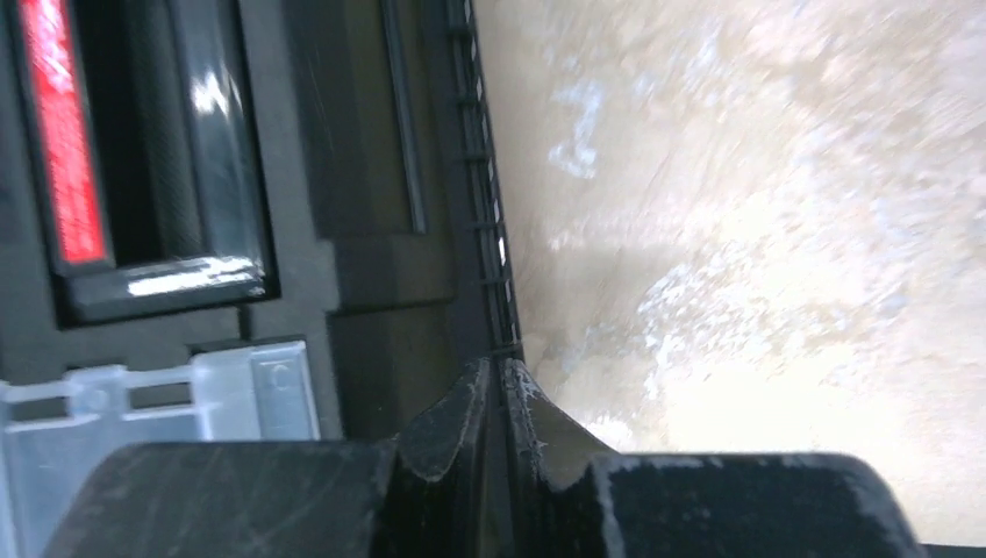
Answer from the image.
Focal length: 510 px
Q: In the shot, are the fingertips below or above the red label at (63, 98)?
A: below
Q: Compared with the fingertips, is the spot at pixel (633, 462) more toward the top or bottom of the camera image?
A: bottom
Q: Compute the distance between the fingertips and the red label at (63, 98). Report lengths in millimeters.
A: approx. 151 millimetres
